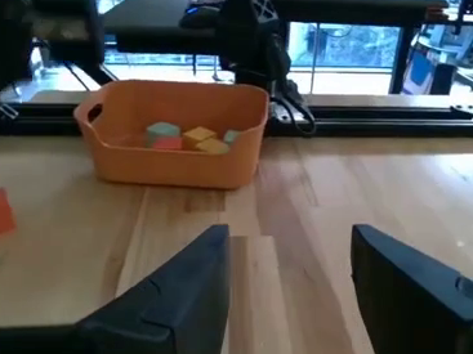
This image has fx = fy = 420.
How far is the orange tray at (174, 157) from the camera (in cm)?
43.6
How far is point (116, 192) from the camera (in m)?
0.451
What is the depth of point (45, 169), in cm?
48.8
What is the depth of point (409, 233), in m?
0.412
